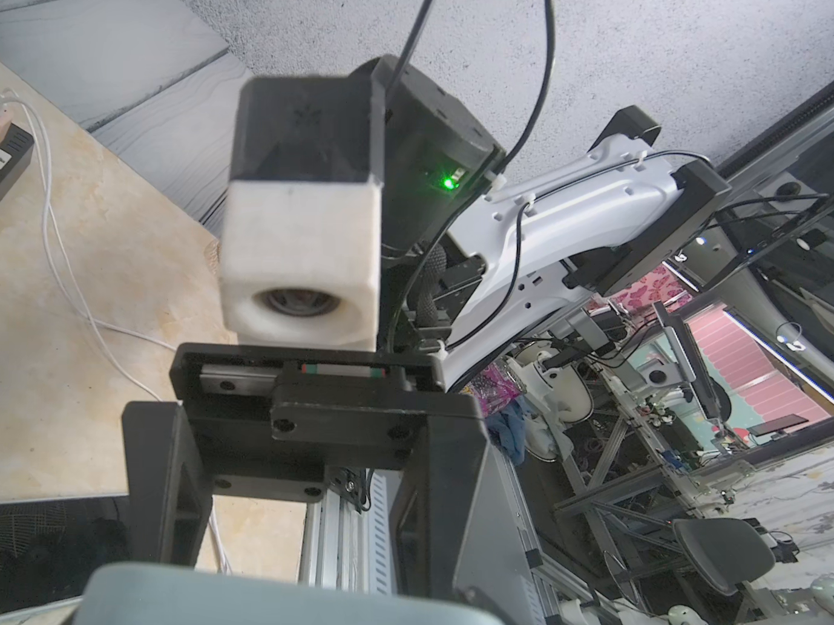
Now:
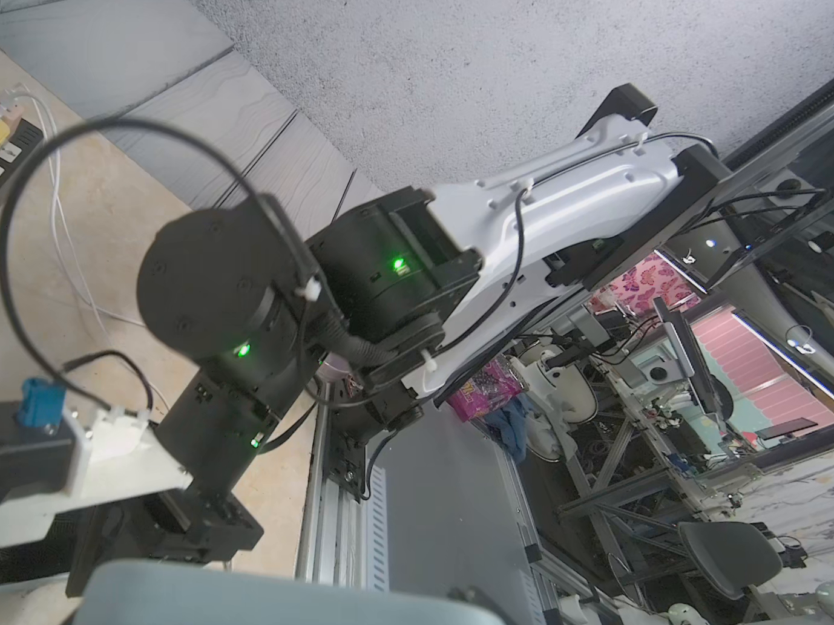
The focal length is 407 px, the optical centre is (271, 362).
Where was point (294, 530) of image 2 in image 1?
[295, 544]
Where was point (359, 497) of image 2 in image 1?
[360, 508]
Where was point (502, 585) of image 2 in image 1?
[502, 588]
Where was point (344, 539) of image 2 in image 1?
[346, 551]
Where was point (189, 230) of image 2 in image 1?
moved
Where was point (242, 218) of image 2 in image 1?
moved
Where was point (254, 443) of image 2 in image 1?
moved
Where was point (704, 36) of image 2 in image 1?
[703, 38]
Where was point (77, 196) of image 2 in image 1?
[69, 203]
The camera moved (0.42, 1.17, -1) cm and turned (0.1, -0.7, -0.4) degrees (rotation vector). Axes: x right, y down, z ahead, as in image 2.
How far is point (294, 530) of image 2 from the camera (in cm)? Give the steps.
In image 1: (295, 544)
Lens distortion: small, but non-square pixels can throw off triangulation
Depth ≈ 44.4 cm
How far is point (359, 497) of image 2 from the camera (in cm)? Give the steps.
In image 1: (360, 508)
Lens distortion: small, but non-square pixels can throw off triangulation
Depth ≈ 52.7 cm
